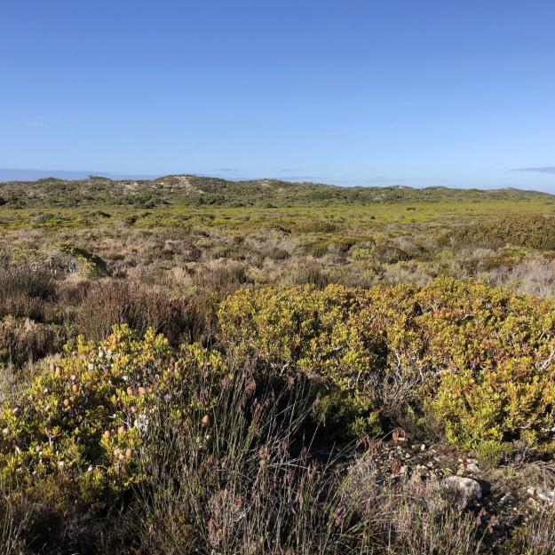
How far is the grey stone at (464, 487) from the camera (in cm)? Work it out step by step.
Edge pixels: (445, 478), (481, 499)
True size ≈ 26.5 cm
Size in pixels = √((481 - 445)² + (499 - 478)²) = 42 px
Focal length ≈ 480 px
Distance from the camera = focal length · true size / size in pixels = 480 · 26.5 / 42 = 302.9 cm
